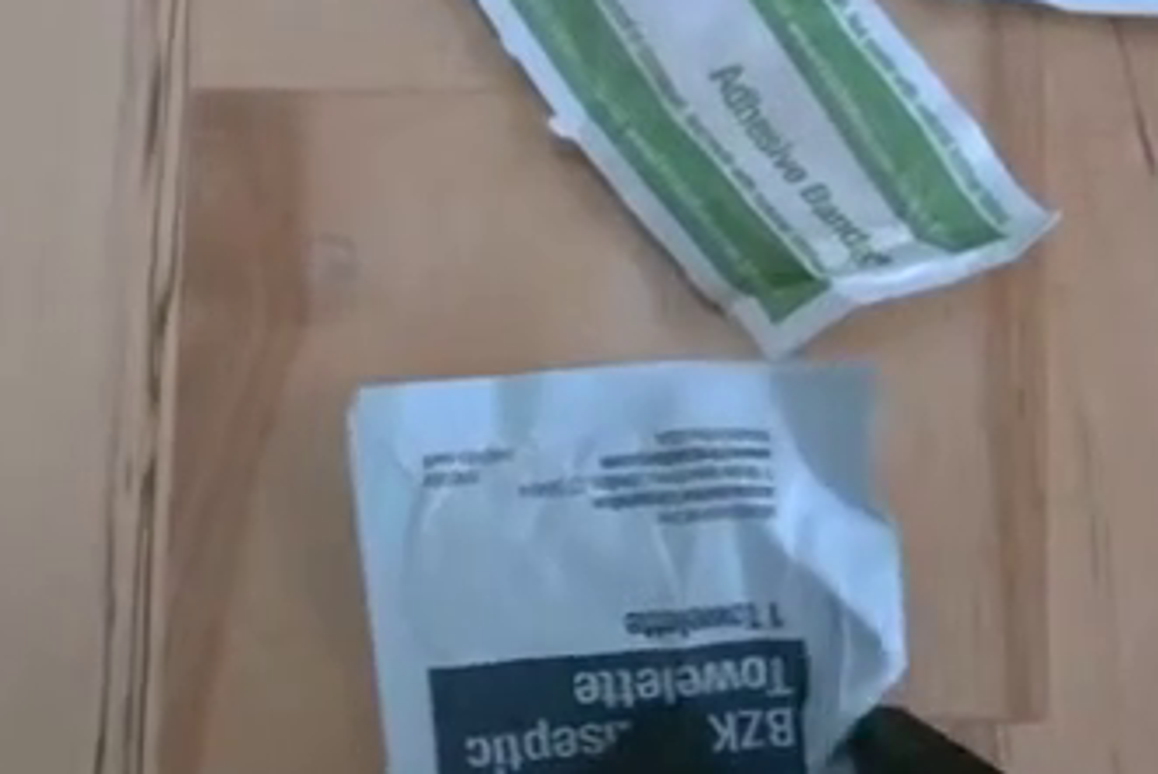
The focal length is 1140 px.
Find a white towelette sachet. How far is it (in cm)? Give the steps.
Position in the image: (603, 628)
Edge pixels: (375, 677), (904, 634)
Apparent size = √((904 − 375)² + (677 − 634)²) = 531 px
True size ≈ 3.8 cm
Distance from the camera = focal length × true size / apparent size = 1140 × 3.8 / 531 = 8.2 cm
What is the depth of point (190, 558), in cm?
8.2
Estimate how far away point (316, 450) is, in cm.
8.2
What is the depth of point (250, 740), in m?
0.08
